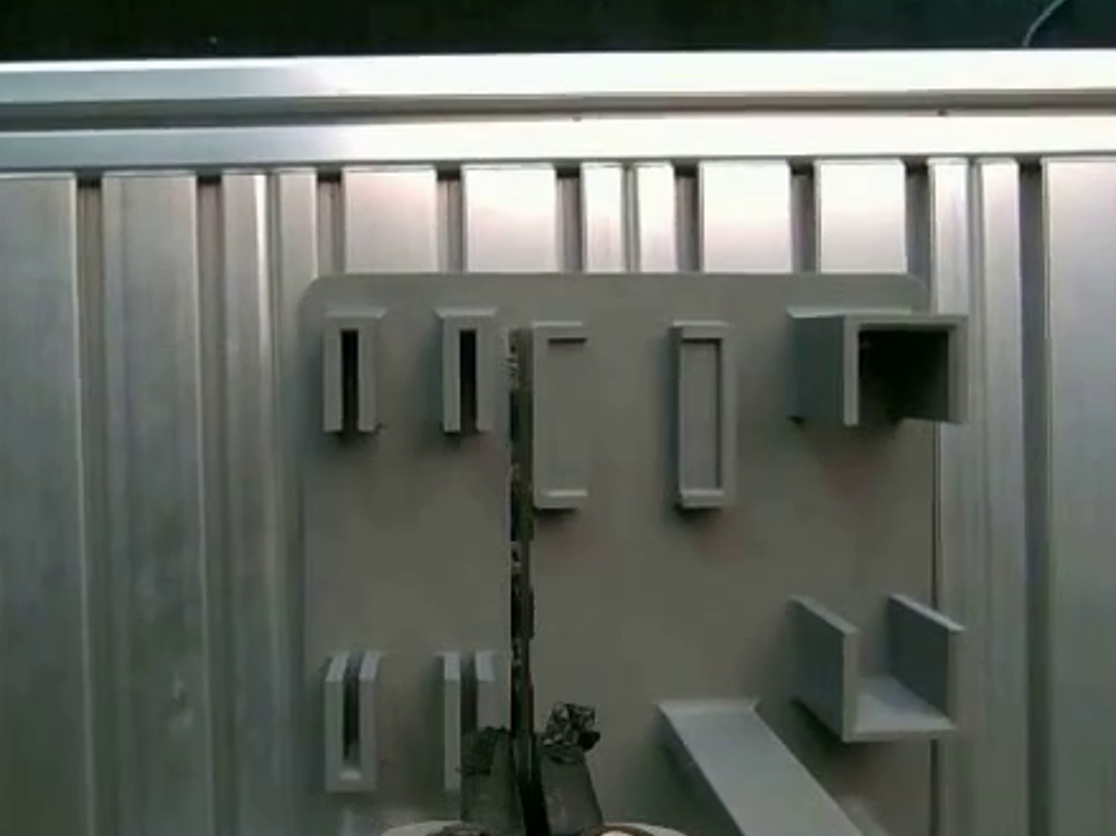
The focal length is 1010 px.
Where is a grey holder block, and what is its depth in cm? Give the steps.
Location: (903, 705)
Edge pixels: (793, 670), (953, 666)
Size in pixels = √((953 - 793)² + (670 - 666)²) = 160 px
Real size ≈ 4.8 cm
Depth = focal length · real size / size in pixels = 1010 · 4.8 / 160 = 30.3 cm
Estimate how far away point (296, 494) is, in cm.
33.1
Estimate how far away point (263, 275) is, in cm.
33.1
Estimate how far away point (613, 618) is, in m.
0.329
